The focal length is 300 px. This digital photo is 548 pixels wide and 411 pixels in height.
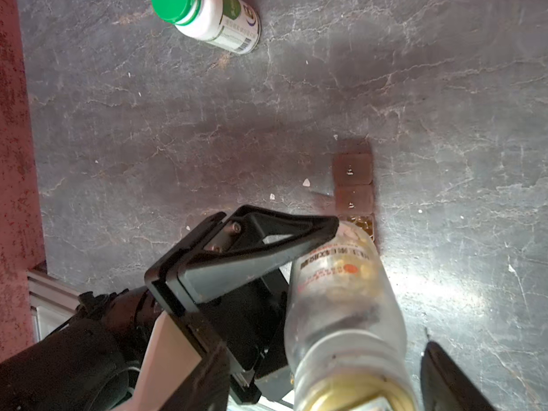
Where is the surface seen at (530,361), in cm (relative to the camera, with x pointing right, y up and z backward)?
(24.7, -14.2, -26.0)

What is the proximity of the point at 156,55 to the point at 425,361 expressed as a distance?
0.443 m

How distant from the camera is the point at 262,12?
12.90 inches

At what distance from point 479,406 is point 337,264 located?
0.074m

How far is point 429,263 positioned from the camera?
29.0 centimetres

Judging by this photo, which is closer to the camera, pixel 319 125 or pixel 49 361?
pixel 49 361

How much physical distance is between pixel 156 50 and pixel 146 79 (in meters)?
0.039

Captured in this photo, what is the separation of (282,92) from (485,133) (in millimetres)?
210

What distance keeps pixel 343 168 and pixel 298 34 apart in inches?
5.65

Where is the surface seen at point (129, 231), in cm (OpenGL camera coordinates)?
(-21.6, -3.6, -50.6)

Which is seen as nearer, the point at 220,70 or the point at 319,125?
the point at 319,125

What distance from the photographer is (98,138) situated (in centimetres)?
49.8

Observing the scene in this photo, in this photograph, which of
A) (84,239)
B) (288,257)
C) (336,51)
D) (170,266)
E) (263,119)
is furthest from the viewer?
(84,239)

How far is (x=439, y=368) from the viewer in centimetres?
7.7

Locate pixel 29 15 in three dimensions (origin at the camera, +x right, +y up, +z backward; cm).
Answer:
(-37.1, 27.6, -52.0)

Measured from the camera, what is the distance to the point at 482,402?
6.4 cm

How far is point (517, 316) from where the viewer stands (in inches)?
10.15

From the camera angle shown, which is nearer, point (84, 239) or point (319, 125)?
point (319, 125)

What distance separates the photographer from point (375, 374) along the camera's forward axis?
0.294 ft

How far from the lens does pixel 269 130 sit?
35.1cm

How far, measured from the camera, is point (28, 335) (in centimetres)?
70.0

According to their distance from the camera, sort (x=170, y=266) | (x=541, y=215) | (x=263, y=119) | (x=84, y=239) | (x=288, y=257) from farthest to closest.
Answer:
(x=84, y=239), (x=263, y=119), (x=541, y=215), (x=170, y=266), (x=288, y=257)

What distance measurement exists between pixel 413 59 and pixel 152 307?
0.288 metres
